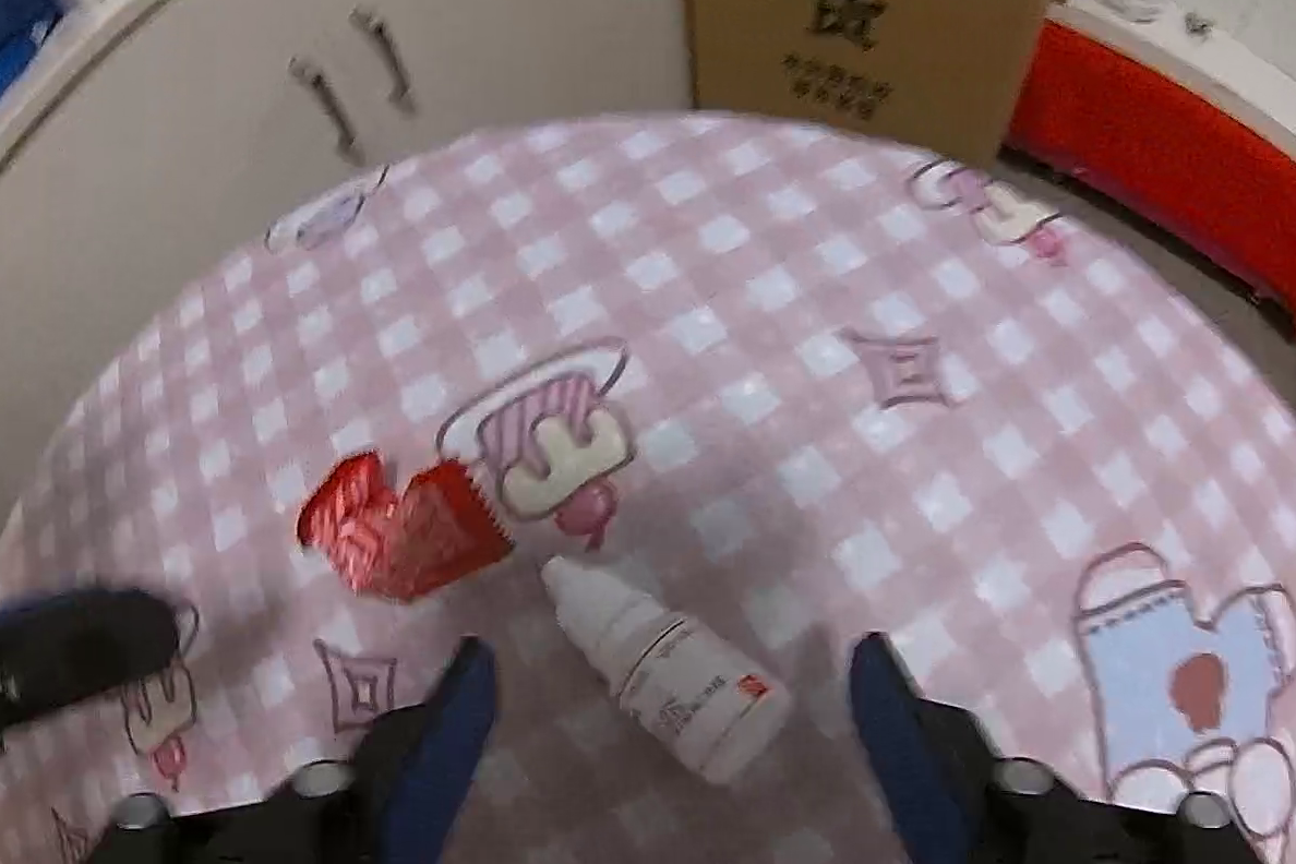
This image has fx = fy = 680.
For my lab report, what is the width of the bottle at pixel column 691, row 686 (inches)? It measures about 0.9 in.
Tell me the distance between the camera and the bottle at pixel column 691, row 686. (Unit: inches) Looks like 5.0 in.
